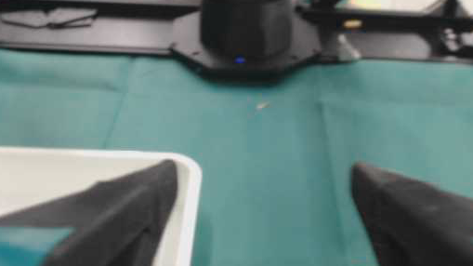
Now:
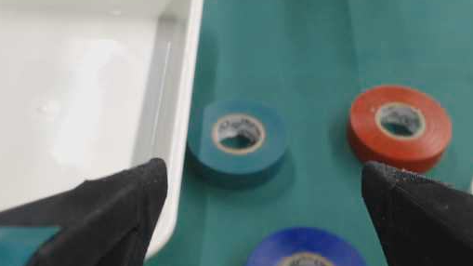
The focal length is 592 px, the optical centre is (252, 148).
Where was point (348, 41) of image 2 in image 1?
[335, 223]
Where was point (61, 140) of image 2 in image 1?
out of view
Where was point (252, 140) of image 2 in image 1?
out of view
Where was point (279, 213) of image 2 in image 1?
out of view
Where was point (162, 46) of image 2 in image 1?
hidden
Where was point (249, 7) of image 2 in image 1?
[241, 192]
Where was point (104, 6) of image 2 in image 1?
hidden
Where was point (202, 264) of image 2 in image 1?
out of view
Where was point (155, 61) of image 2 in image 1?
hidden
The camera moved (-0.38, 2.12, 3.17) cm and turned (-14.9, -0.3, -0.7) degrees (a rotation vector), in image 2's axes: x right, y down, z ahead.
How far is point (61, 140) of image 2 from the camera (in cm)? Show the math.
In image 1: out of view, so can't triangulate
Depth ≈ 42.0 cm
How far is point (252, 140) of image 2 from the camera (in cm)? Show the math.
In image 1: out of view, so can't triangulate
Depth ≈ 42.9 cm
